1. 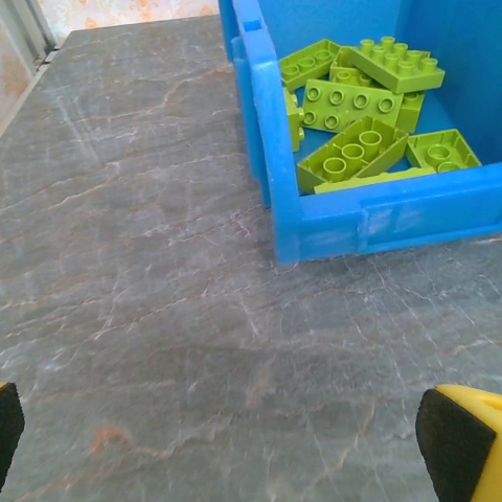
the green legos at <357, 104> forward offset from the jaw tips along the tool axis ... 21.3 centimeters.
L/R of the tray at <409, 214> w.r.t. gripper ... Right.
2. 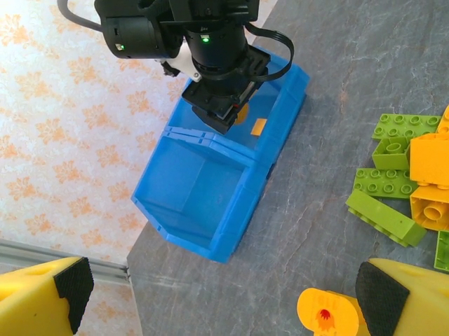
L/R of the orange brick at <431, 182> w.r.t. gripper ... Right.
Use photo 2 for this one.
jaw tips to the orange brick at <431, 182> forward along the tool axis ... 14.0 centimeters.
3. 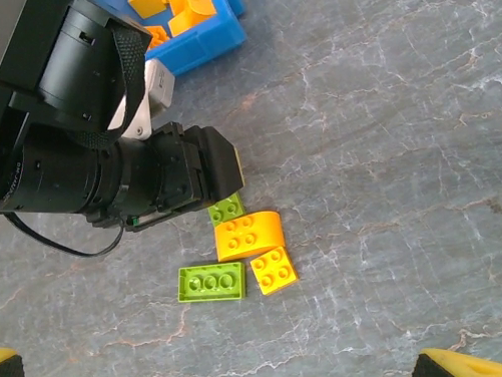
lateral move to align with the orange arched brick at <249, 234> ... 2.8 centimeters right.
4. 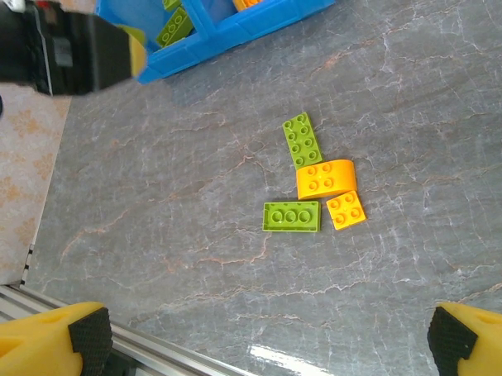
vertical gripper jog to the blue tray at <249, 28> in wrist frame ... 8.4 centimeters up.
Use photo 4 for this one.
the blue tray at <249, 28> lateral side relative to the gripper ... Left.
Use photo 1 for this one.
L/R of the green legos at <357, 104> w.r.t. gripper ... Right.
